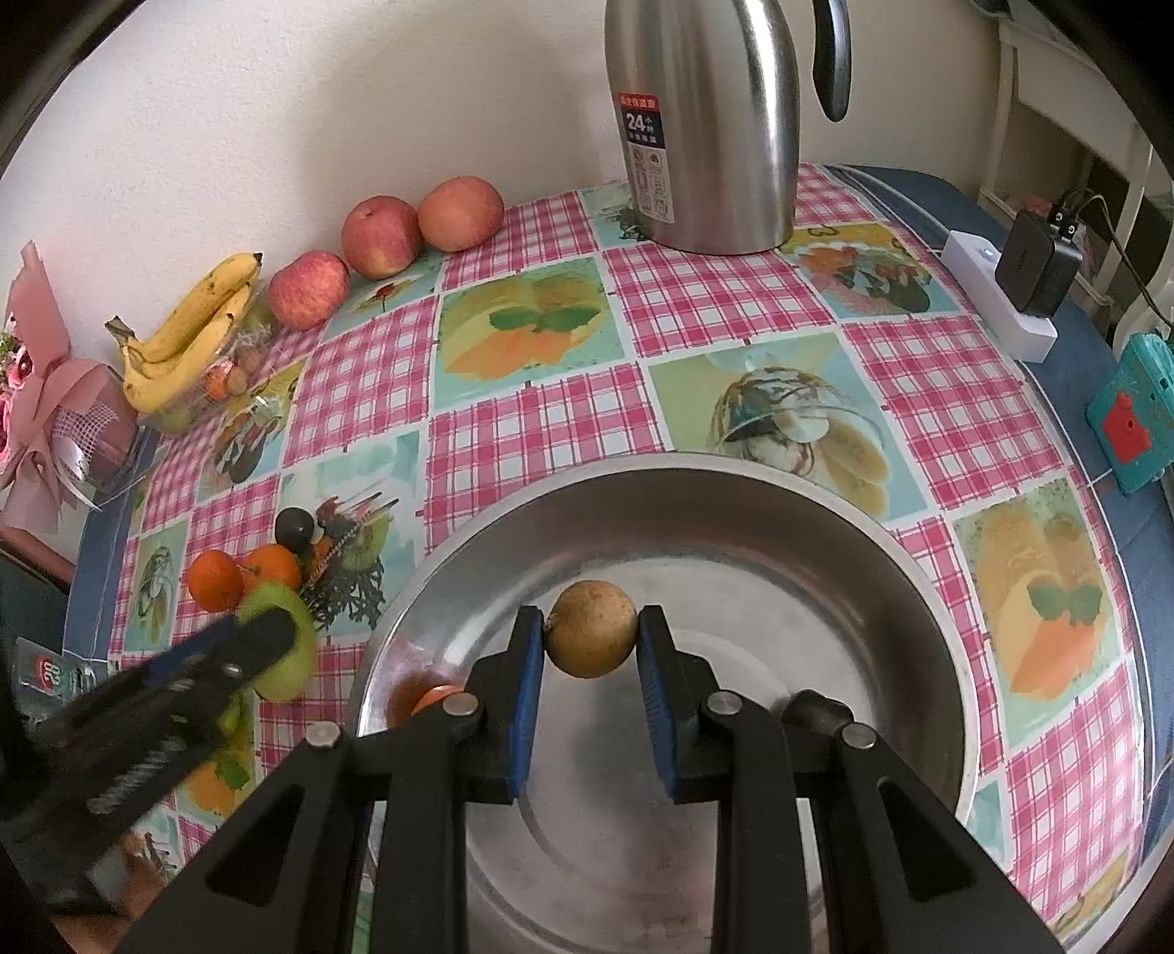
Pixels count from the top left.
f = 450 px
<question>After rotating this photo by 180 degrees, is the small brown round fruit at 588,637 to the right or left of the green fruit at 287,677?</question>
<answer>left</answer>
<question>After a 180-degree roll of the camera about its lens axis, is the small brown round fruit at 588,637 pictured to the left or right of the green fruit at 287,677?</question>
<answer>left</answer>
